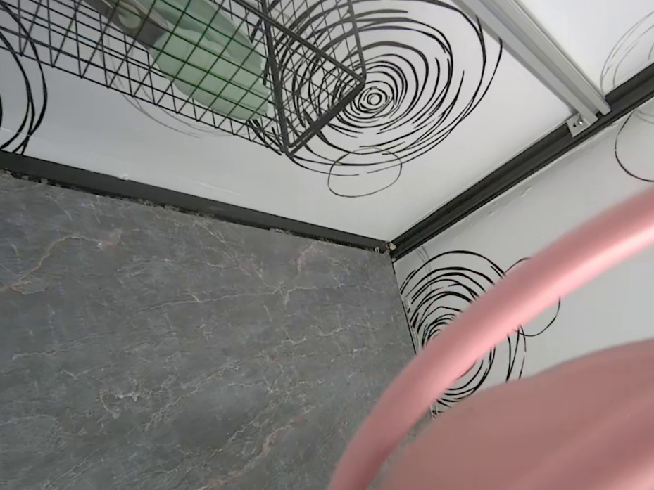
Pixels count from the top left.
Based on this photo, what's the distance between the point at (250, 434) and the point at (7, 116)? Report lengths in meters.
It comes to 0.408 m.

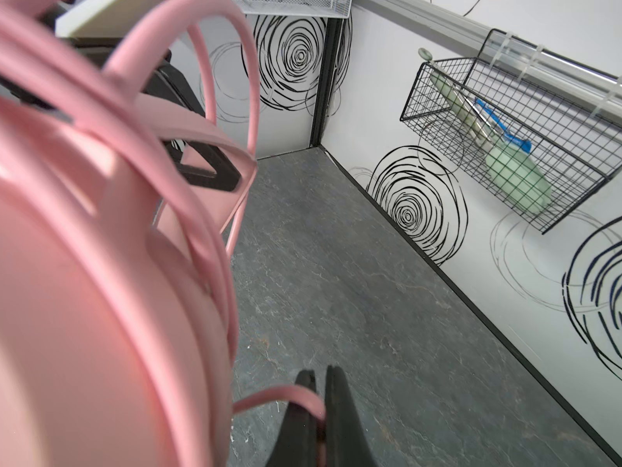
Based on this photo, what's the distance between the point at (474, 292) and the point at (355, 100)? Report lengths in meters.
It comes to 0.591 m.

